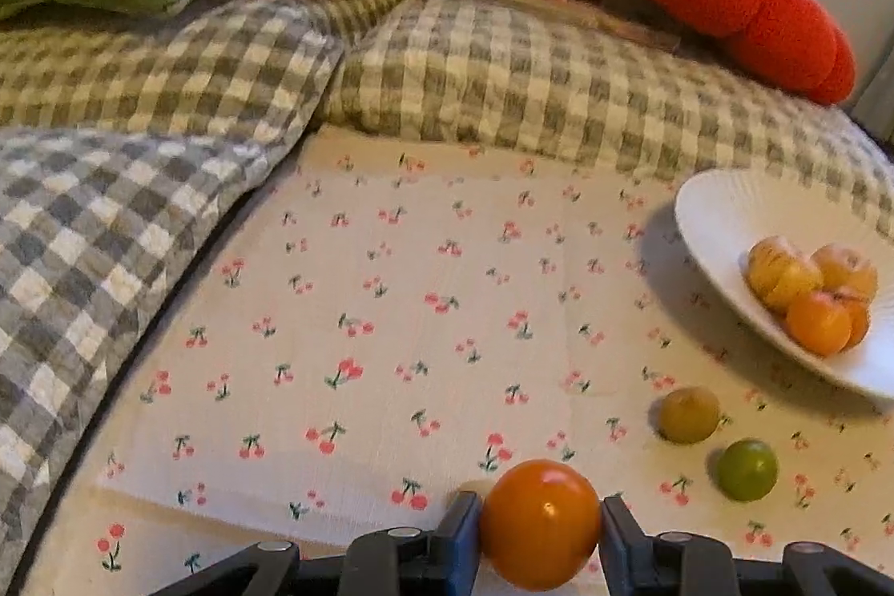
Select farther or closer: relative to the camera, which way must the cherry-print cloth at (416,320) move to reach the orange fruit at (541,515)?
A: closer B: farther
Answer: A
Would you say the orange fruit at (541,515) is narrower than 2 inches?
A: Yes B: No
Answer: A
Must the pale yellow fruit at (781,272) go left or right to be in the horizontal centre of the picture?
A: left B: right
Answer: A
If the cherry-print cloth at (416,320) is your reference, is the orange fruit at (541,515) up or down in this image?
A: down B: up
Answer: A
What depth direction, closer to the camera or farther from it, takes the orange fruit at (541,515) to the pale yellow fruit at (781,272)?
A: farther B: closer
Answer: A
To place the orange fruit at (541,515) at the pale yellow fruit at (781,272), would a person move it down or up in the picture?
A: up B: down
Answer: A
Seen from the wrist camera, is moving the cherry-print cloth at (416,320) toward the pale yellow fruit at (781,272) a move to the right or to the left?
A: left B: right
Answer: B
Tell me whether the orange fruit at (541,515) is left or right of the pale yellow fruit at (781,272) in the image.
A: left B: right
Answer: A
